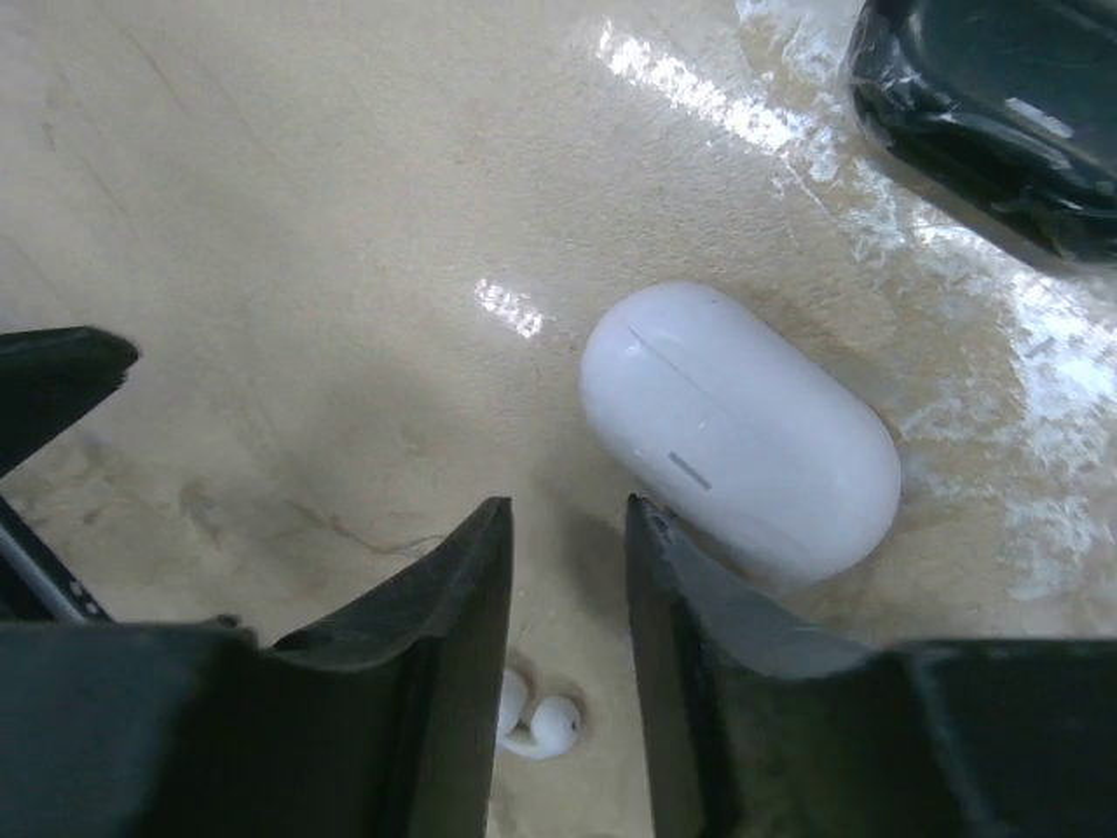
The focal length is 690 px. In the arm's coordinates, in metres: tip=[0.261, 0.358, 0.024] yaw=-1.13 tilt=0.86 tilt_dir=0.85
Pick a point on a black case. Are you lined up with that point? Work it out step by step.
Black case: pixel (990, 95)
Going straight down, the gripper lands at: (594, 498)
Error right in the image ≈ 0.075 m
Error up in the image ≈ 0.072 m
Image right, in the arm's axes = (cos(yaw), sin(yaw)) = (cos(-1.13), sin(-1.13)) = (0.427, -0.904)
Image up, in the arm's axes = (-sin(yaw), cos(yaw)) = (0.904, 0.427)
Move = error right · image right + error up · image up = 0.075 · (0.427, -0.904) + 0.072 · (0.904, 0.427) = (0.097, -0.037) m
Target = tip + move = (0.261, 0.358) + (0.097, -0.037) = (0.358, 0.321) m
Distance to move = √(0.097² + (-0.037)²) = 0.104 m
Lined up (within 0.02 m)? 0.104 ≥ 0.02, so no
